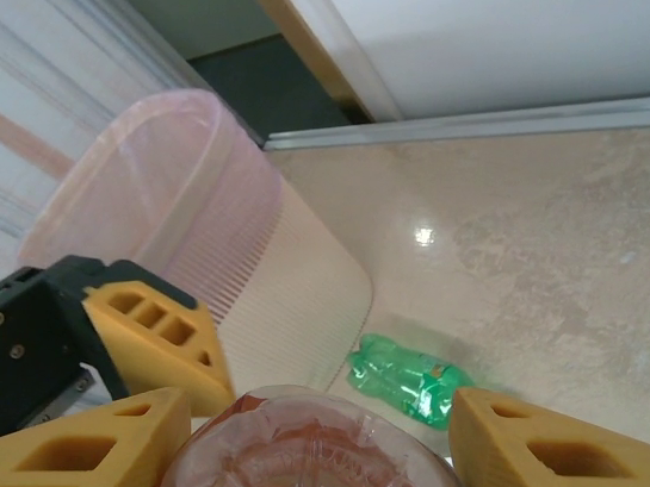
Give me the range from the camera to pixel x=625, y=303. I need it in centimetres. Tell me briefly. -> Estimated at 42.2 cm.
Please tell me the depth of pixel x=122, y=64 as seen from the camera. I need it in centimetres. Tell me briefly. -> 74.7 cm or so.
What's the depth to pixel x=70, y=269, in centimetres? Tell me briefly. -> 17.5 cm from the camera.
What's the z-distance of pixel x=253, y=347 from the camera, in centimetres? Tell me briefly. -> Looks like 42.4 cm.
